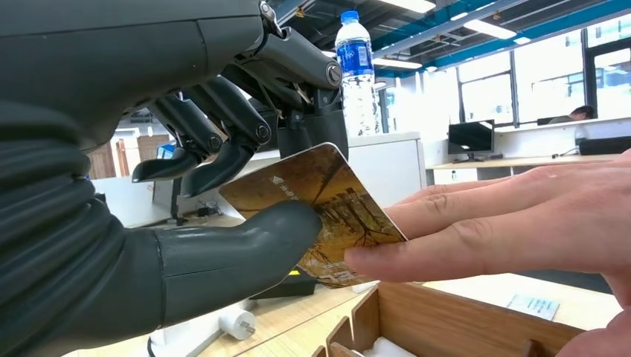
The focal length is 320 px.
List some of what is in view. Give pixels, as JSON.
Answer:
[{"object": "golden-brown printed card", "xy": [328, 204]}]

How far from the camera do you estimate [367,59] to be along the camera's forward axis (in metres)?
0.532

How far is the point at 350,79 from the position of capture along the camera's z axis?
535 millimetres
